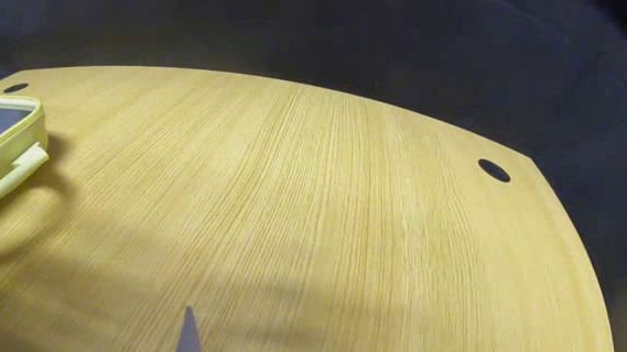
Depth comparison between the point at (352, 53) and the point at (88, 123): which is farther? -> point at (352, 53)
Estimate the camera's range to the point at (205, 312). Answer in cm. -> 19.3
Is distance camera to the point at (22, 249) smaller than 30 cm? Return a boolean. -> True
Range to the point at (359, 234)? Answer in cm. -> 29.0
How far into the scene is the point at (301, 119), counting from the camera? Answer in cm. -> 45.5
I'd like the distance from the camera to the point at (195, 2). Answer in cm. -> 48.5
